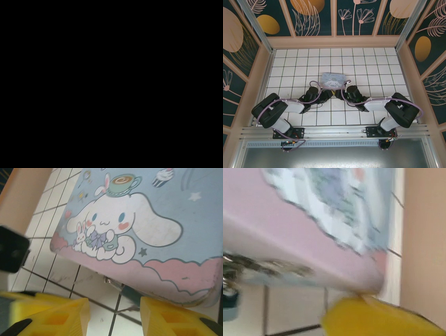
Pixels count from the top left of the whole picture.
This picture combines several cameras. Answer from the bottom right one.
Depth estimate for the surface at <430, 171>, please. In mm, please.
About 714 mm.
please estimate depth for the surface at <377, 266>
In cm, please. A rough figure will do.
About 15 cm.
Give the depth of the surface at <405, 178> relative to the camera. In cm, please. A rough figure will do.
About 72 cm.
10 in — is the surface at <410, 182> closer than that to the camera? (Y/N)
N.
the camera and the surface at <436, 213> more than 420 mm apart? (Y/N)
Y.
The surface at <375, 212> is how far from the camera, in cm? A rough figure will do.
About 14 cm.
